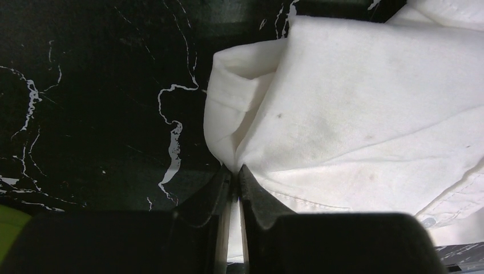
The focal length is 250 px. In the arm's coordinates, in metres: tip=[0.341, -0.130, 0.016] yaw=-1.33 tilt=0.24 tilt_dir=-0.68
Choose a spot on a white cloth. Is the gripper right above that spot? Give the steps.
White cloth: at (345, 105)
Where the gripper would land: (233, 168)
Error right in the image ~ 0.054 m
Error up in the image ~ 0.045 m
Image right, in the arm's axes = (cos(yaw), sin(yaw)) = (cos(-1.33), sin(-1.33)) = (0.238, -0.971)
Image up, in the arm's axes = (-sin(yaw), cos(yaw)) = (0.971, 0.238)
Move = error right * image right + error up * image up = 0.054 * (0.238, -0.971) + 0.045 * (0.971, 0.238) = (0.057, -0.042) m
Target = tip + move = (0.341, -0.130) + (0.057, -0.042) = (0.398, -0.172) m
Length of the move = sqrt(0.057**2 + (-0.042)**2) = 0.071 m
Lined up (within 0.02 m)? 0.071 >= 0.02, so no
